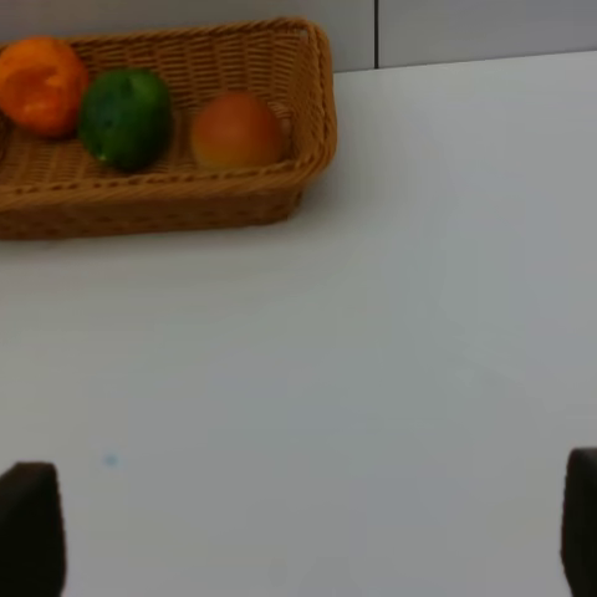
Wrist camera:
> How much space is there between your fingertips and the tan basket @ <139, 205> in centimetres?
40.2
